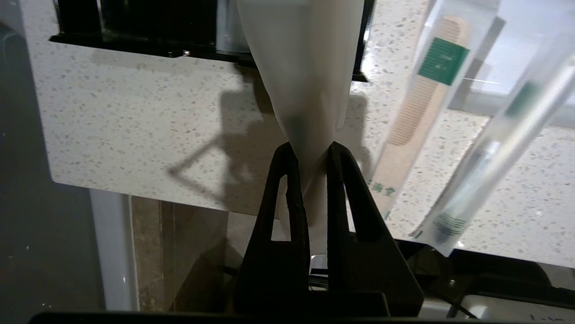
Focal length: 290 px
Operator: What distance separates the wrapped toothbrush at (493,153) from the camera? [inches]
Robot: 9.3 inches
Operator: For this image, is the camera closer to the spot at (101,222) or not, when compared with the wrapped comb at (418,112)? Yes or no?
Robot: No
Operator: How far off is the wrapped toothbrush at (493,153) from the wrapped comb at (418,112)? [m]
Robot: 0.071 meters
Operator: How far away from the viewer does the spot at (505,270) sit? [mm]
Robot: 468 millimeters
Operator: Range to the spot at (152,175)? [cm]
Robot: 28.2 centimeters
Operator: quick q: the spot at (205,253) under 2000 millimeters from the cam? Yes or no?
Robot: Yes
